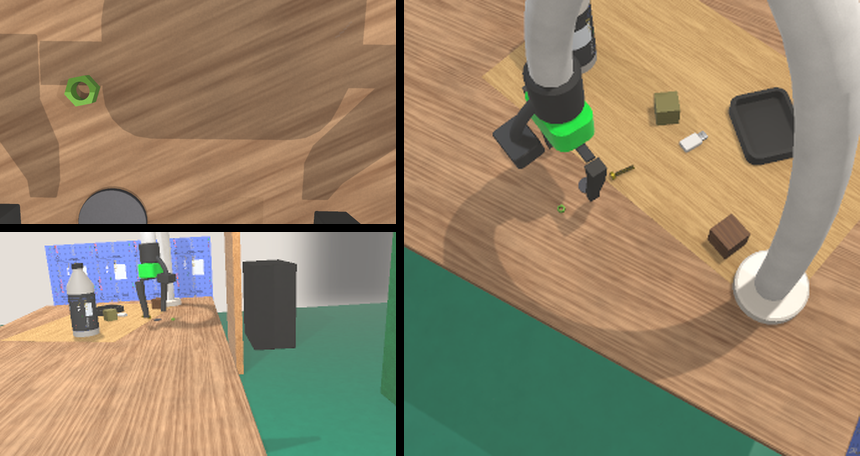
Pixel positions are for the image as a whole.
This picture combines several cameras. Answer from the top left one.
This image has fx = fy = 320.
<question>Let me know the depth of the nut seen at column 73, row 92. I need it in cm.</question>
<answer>Depth: 11.1 cm.</answer>
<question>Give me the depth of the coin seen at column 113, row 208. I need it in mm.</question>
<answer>Maybe 118 mm.</answer>
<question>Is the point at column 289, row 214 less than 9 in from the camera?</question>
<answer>Yes</answer>
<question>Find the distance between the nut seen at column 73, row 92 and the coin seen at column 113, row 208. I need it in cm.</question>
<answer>4.4 cm or so.</answer>
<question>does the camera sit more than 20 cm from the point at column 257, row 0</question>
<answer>No</answer>
